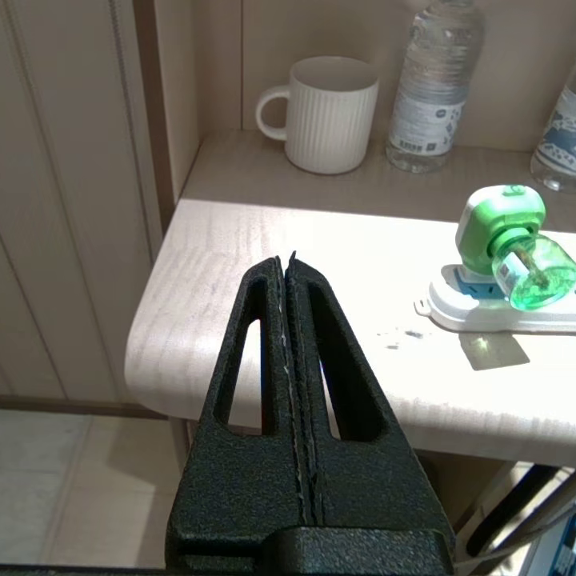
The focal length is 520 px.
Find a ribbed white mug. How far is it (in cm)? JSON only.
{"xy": [330, 125], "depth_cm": 54.8}
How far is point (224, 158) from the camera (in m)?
0.636
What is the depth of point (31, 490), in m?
1.320
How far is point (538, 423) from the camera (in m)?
0.385
